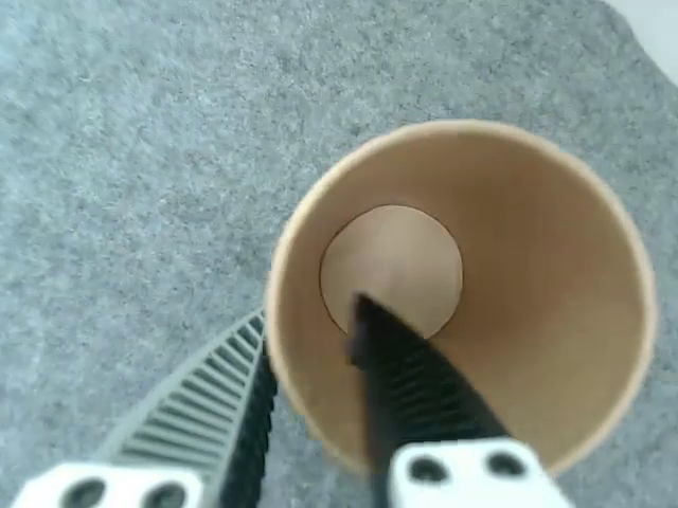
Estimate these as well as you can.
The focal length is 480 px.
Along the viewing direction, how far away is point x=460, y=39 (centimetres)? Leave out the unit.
20.7
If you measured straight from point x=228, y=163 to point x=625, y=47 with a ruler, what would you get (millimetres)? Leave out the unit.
195
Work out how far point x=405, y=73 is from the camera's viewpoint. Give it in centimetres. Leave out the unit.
19.8
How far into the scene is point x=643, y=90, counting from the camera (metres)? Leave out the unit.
0.227
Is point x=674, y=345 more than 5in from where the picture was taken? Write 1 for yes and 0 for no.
1
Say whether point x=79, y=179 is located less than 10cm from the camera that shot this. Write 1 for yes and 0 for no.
0
